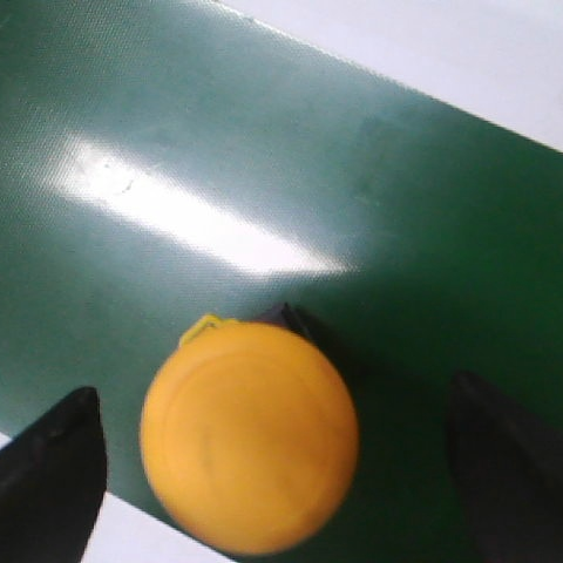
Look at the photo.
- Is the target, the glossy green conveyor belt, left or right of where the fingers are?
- Left
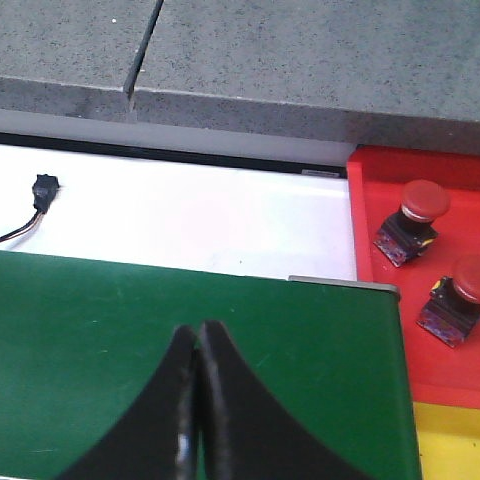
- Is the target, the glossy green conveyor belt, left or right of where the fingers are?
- Left
